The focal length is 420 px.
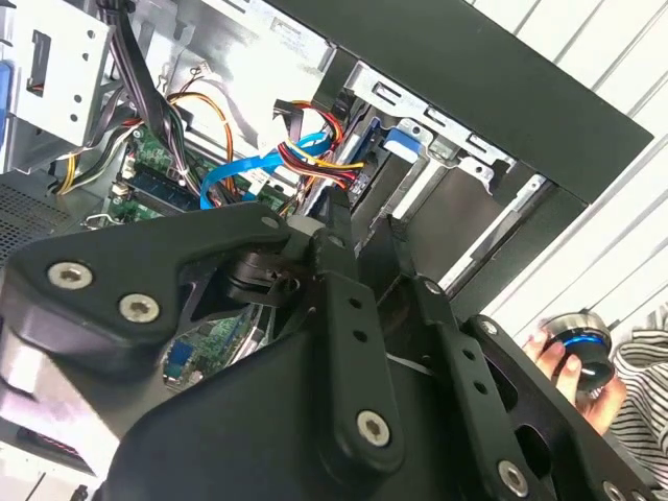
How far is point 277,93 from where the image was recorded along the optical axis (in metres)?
0.34

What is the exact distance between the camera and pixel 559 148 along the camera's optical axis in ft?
0.56

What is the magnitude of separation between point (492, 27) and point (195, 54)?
249 millimetres

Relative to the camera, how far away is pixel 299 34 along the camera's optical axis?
0.16m

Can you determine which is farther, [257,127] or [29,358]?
[257,127]

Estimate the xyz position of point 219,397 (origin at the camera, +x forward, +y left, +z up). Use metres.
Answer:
(0.064, 0.017, -0.023)

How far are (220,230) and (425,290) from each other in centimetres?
5.9

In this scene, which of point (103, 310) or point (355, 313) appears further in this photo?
point (355, 313)

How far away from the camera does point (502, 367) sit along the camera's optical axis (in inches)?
4.18

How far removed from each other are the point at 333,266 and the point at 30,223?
330 millimetres

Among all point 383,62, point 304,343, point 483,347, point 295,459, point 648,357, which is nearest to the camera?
point 295,459

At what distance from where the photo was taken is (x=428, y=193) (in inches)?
14.32

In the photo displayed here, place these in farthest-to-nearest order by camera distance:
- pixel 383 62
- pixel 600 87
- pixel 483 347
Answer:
pixel 600 87 → pixel 383 62 → pixel 483 347

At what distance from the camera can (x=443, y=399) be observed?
3.31 inches

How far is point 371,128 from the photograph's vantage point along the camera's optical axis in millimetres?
201

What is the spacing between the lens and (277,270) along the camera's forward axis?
106mm

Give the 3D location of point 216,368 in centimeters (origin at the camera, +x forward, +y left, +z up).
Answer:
(47.8, 13.3, -13.9)

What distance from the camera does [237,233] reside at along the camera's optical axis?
98 millimetres

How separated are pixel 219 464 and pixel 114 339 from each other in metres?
0.02

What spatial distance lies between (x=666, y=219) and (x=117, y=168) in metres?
0.49

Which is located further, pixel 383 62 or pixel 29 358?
pixel 383 62

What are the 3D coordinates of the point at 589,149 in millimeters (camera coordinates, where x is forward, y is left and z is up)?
(170, -107, 41)

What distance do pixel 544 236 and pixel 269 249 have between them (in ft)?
0.47
